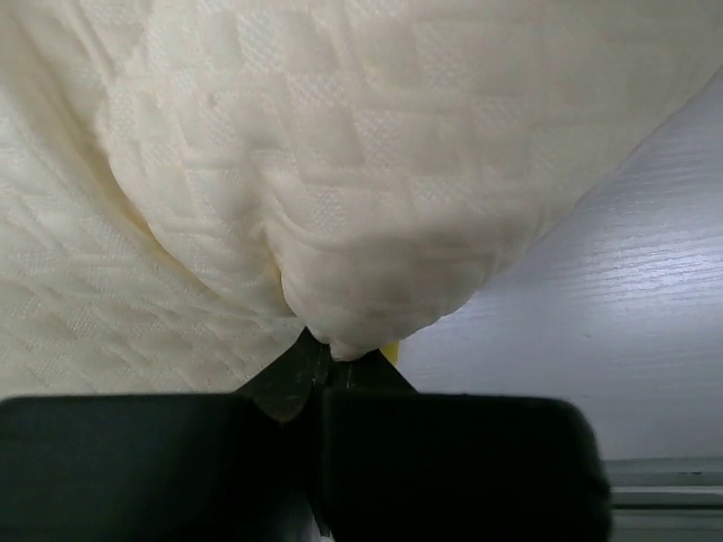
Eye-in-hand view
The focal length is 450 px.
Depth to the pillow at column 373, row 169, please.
9.7 cm
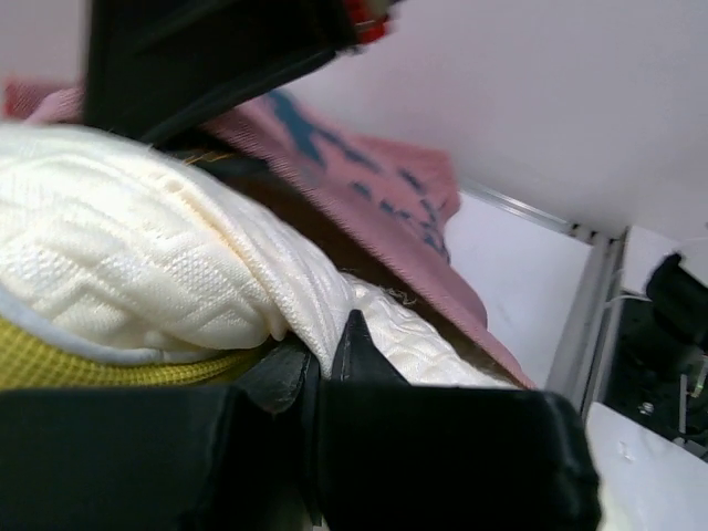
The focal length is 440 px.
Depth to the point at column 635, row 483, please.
37.6 cm
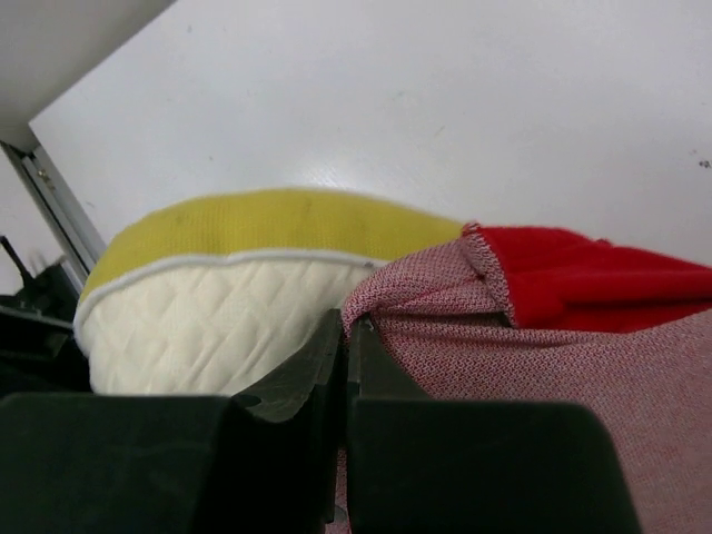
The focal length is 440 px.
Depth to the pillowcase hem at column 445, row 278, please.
14.8 cm
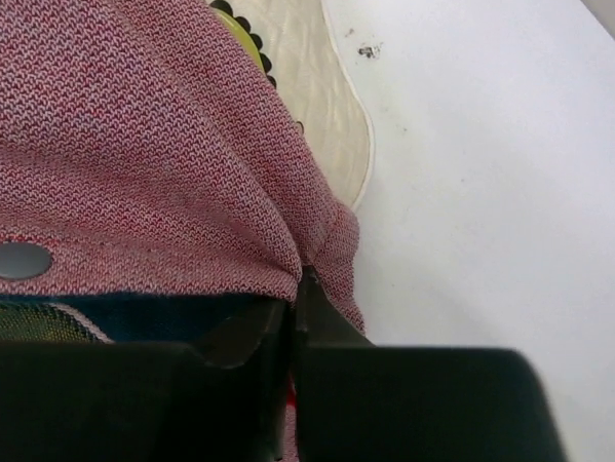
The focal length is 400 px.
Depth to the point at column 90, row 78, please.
8.5 cm
